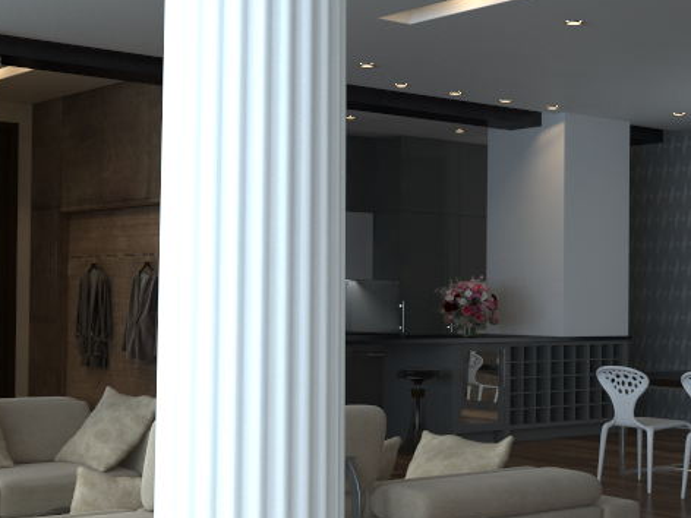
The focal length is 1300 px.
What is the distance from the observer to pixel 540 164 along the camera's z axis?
39.8ft

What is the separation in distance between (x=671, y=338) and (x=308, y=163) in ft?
41.0

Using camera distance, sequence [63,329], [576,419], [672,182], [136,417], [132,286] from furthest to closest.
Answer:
[672,182], [576,419], [63,329], [132,286], [136,417]

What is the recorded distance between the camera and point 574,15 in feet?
25.9

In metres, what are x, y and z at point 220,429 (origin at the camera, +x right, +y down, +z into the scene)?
(-0.11, 0.15, 1.12)

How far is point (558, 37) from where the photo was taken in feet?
28.0

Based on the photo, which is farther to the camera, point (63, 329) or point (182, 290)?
point (63, 329)

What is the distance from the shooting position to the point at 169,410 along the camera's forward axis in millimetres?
1146

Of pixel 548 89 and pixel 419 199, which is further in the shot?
pixel 419 199

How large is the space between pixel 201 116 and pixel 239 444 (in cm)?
29

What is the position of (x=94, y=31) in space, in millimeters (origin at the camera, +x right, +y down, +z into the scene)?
(-1644, -1489, 8513)

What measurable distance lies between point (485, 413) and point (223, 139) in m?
10.4

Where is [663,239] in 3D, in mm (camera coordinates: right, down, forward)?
(3247, -201, 13255)

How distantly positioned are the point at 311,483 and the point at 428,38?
771cm

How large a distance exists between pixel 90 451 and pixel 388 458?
283 cm

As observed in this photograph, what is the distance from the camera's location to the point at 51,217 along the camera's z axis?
1141 centimetres

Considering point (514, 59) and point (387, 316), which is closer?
point (514, 59)

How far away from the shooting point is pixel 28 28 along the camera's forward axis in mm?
8437

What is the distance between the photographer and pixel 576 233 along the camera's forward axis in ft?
39.4

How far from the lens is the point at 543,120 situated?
39.8ft

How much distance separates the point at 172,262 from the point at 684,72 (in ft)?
30.1

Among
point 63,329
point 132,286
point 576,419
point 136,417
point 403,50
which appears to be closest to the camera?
point 136,417

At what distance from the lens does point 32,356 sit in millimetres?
11634
